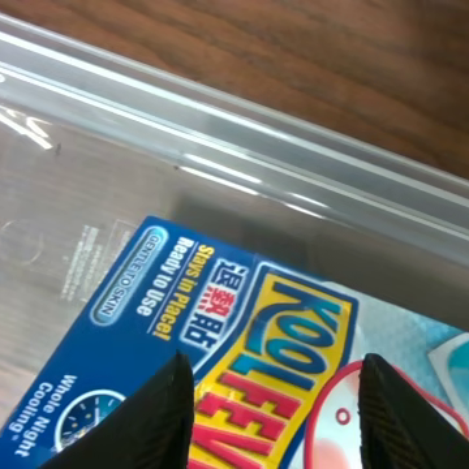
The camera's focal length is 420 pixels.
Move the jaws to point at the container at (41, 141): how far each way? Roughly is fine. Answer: To point right at the container, I need to shift 11 cm left and 3 cm up.
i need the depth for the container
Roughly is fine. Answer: The container is at a depth of 19 cm.
